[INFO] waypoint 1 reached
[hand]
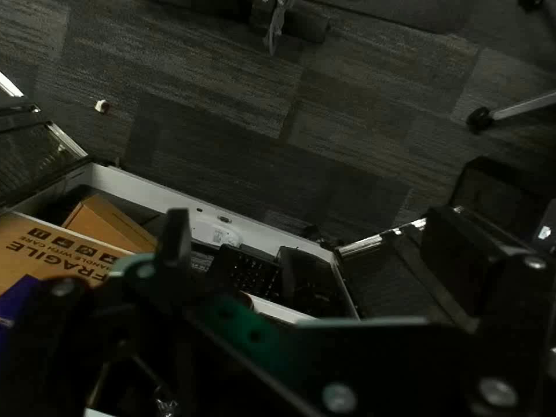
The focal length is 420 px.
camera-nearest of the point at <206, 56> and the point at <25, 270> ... point at <25, 270>
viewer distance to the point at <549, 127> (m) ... 2.02
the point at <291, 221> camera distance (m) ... 2.04
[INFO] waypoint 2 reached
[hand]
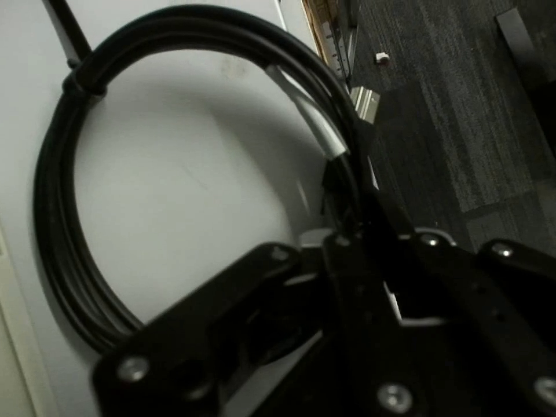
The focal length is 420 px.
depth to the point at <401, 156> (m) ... 1.91
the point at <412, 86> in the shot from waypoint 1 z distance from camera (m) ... 1.95
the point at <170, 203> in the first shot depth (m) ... 1.64
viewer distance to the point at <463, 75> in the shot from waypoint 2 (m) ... 1.82
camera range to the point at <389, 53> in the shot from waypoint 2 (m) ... 1.89
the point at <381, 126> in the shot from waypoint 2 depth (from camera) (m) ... 1.92
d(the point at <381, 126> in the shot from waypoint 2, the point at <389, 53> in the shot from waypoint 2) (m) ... 0.33
